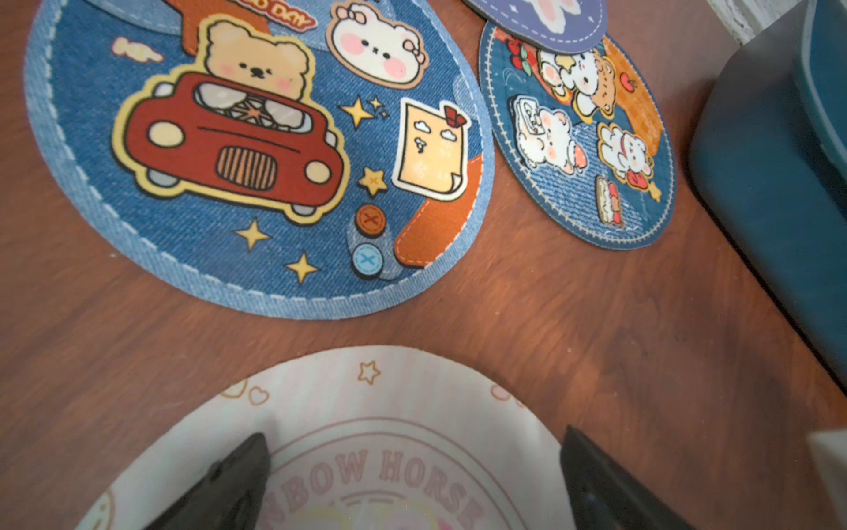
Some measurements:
1. Where do I need to move, side to side and up and down, to be pointing at the orange-and-blue coaster at <580, 135> in centimetres?
right 10.3 cm, then up 7.5 cm
2. What is the remaining forward travel for the fingers to reach the blue denim bear coaster at <266, 140> in centimetres?
about 5.9 cm
3. Tell me the distance from the viewpoint to the orange-and-blue coaster at <580, 135>. Give it in centimetres.
about 18.7 cm
4. lateral offset of the blue denim bear coaster at <266, 140> from the gripper fingers in centimetres?
left 5.7 cm
5. Before grasping, in my camera's picture, do I need to go up or down to point straight at the blue denim bear coaster at <266, 140>?
up
